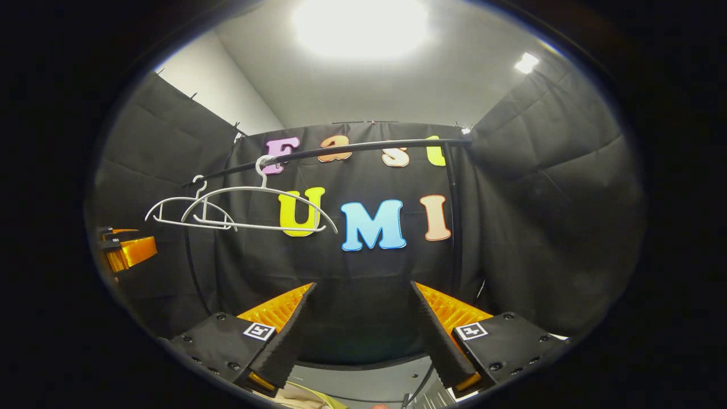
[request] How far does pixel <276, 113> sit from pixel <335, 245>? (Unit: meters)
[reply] Approximately 2.80 m.
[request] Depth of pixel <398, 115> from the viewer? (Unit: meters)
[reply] Approximately 2.49 m.
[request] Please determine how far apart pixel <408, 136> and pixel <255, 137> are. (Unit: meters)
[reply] Approximately 1.20 m.
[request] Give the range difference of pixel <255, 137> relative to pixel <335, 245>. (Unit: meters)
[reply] Approximately 0.22 m.
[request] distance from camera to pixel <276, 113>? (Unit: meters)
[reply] Approximately 2.38 m.
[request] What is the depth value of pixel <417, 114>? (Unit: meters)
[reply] Approximately 2.42 m.
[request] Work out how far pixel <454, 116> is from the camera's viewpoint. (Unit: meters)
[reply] Approximately 2.33 m.
